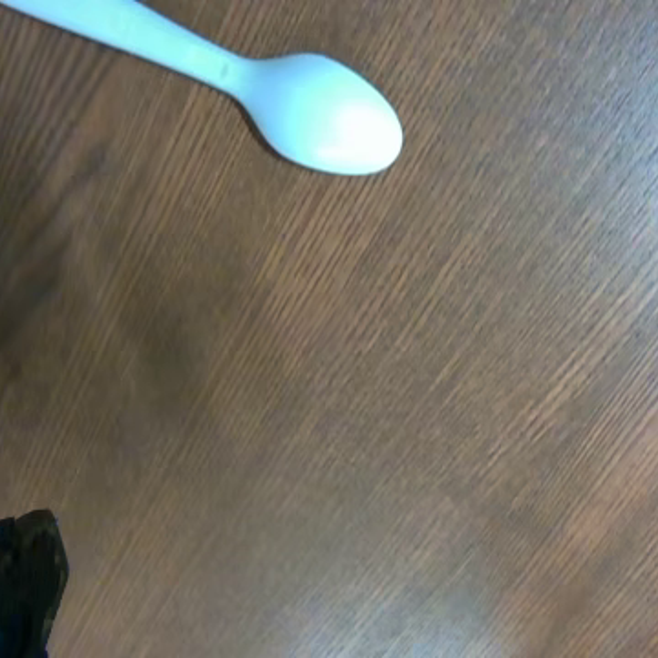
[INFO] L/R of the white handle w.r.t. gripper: left
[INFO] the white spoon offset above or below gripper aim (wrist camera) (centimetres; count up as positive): 5.3
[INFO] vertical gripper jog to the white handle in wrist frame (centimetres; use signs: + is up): 6.9
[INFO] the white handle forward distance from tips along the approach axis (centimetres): 14.2
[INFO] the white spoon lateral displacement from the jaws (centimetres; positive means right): -0.9
